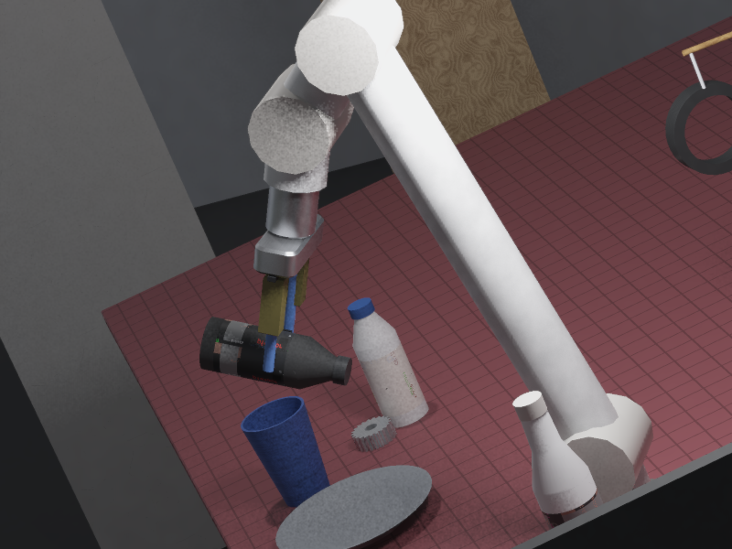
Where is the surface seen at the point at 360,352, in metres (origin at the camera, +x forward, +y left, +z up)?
(4.013, 0.007, -0.092)

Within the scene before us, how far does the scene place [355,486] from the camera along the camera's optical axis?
3.894 m

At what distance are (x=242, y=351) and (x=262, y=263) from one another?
4.87 inches

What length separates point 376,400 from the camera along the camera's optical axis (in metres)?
4.045

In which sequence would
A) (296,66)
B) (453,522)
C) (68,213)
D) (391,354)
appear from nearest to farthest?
(296,66)
(453,522)
(391,354)
(68,213)

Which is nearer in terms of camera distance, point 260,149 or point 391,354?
point 260,149

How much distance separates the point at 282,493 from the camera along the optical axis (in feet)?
12.947

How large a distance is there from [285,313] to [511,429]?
49.4 centimetres

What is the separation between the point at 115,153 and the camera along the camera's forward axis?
579.7 cm

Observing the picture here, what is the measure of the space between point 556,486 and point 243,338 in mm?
390

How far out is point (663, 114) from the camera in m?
4.672

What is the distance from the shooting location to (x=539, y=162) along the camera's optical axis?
469.4cm

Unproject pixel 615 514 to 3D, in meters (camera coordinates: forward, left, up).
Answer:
(3.045, -0.224, -0.215)

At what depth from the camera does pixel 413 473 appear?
385.4 cm

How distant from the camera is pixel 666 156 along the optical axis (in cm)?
452.1

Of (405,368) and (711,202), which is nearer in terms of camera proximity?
(405,368)

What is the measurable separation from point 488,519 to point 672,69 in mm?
1287

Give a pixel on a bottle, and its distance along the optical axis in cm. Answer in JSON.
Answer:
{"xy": [386, 366], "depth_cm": 401.0}
